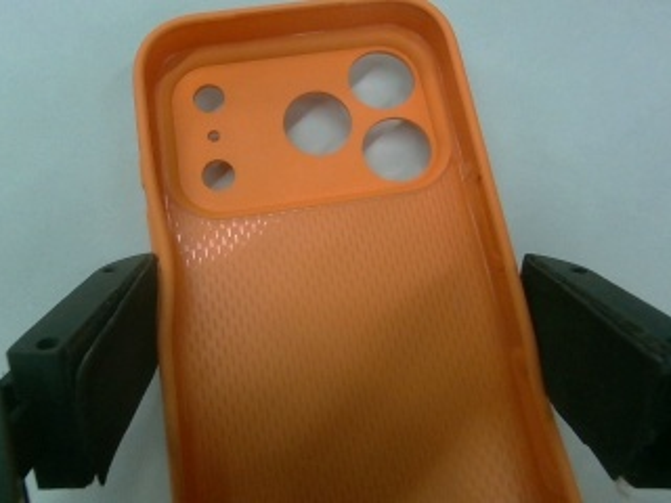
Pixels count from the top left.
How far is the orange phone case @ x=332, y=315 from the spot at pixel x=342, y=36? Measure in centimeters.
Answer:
6.3 cm
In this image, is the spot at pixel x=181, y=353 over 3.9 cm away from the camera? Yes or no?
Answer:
yes
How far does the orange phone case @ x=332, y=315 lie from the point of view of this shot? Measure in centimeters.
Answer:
9.0 cm
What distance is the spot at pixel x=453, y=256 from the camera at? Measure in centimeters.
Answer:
9.5 cm
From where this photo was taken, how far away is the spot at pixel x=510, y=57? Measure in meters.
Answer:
0.133 m
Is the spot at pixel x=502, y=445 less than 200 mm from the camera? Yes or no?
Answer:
yes
